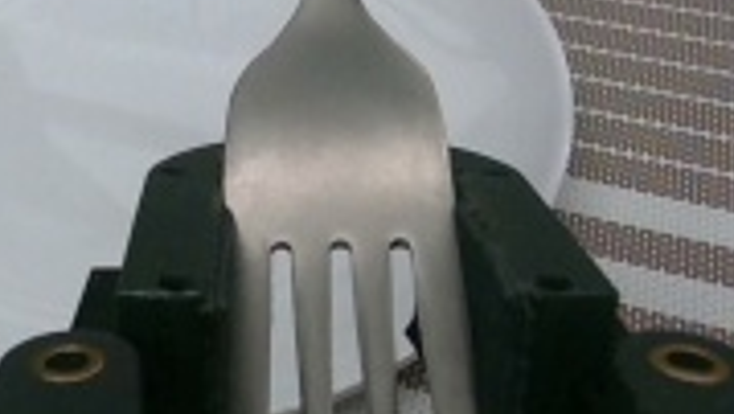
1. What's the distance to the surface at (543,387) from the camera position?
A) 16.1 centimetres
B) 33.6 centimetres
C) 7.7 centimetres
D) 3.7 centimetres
C)
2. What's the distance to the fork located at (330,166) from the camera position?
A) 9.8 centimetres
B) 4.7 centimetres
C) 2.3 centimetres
A)
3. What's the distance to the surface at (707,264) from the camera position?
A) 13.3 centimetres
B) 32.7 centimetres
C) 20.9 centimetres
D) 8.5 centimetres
C)
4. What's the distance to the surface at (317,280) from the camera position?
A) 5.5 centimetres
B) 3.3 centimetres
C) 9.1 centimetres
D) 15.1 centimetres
C)
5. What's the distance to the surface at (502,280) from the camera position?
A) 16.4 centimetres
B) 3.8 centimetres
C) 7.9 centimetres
C)
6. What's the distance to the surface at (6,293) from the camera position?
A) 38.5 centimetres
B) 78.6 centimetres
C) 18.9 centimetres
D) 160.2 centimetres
C)
